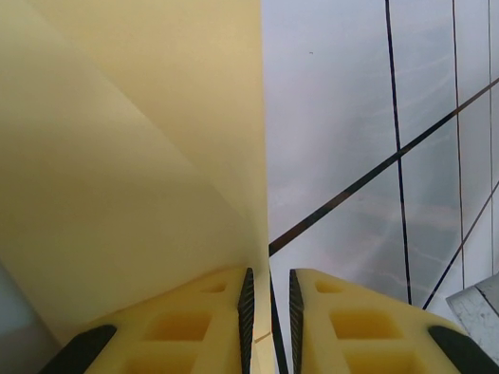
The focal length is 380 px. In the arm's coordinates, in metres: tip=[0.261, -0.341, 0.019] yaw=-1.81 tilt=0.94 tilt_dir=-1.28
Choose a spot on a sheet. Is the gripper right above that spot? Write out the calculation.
Sheet: pixel (106, 156)
Where the gripper would land: (238, 274)
Error right in the picture ≈ -0.036 m
Error up in the picture ≈ 0.033 m
Picture right, in the arm's axes = (cos(yaw), sin(yaw)) = (cos(-1.81), sin(-1.81)) = (-0.237, -0.972)
Picture up, in the arm's axes = (-sin(yaw), cos(yaw)) = (0.972, -0.237)
Move = error right · picture right + error up · picture up = -0.036 · (-0.237, -0.972) + 0.033 · (0.972, -0.237) = (0.041, 0.027) m
Target = tip + move = (0.261, -0.341) + (0.041, 0.027) = (0.302, -0.314) m
Distance to move = √(0.041² + 0.027²) = 0.049 m
Lined up (within 0.02 m)? 0.049 ≥ 0.02, so no
